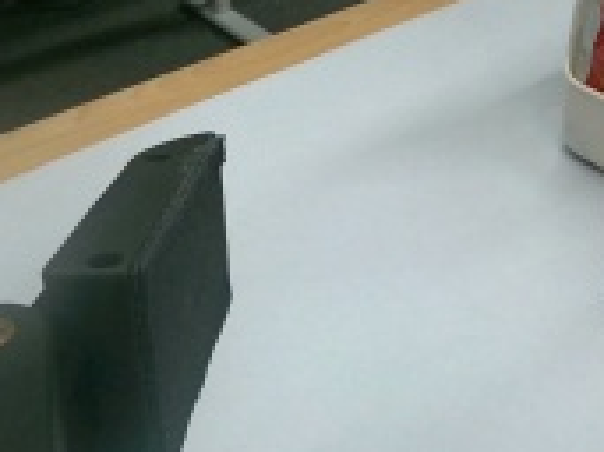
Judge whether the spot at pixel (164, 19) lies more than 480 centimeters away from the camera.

nope

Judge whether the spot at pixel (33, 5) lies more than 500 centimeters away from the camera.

nope

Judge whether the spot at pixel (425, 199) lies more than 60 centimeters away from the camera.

nope

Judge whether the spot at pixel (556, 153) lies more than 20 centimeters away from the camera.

yep

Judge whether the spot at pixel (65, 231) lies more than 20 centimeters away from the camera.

yep

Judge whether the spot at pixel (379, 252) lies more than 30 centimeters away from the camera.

yep

